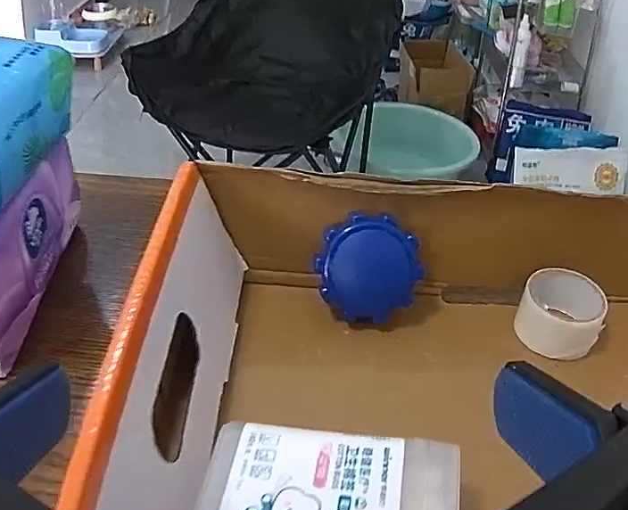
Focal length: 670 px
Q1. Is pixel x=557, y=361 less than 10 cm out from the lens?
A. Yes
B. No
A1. B

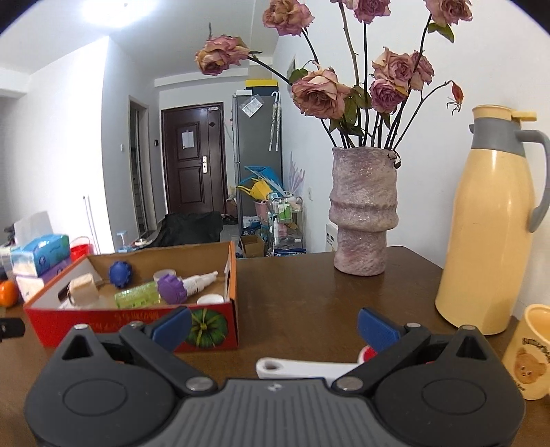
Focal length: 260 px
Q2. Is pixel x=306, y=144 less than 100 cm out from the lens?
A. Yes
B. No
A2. B

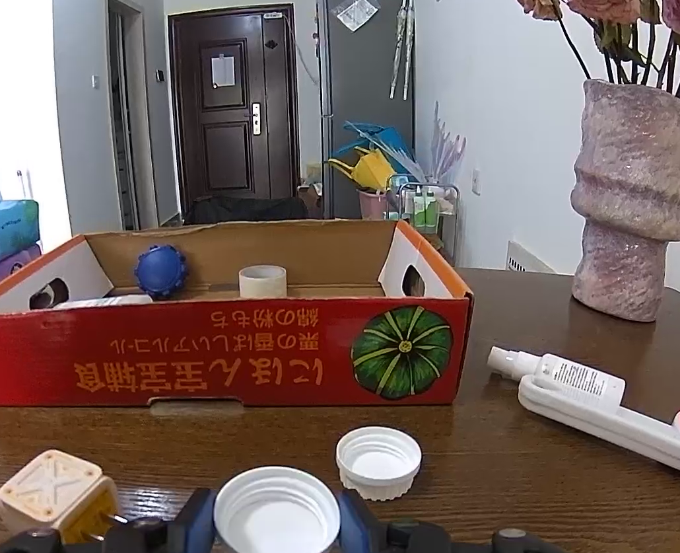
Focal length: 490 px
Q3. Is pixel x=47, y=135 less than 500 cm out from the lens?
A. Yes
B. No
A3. A

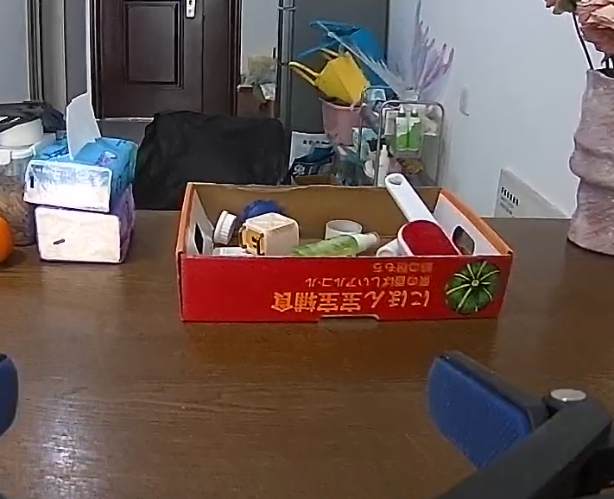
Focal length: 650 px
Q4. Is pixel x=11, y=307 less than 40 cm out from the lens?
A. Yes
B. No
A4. B

